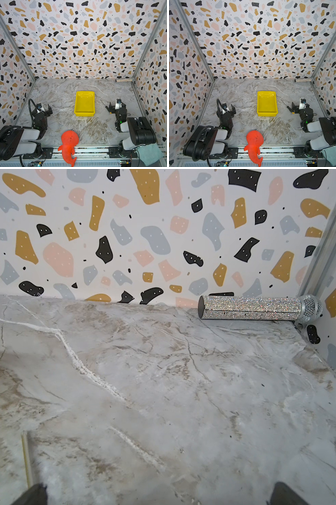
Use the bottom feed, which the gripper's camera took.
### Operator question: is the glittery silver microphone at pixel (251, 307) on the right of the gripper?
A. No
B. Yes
B

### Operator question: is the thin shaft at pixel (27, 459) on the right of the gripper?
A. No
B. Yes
A

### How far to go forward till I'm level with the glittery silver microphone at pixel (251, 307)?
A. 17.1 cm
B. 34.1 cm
B

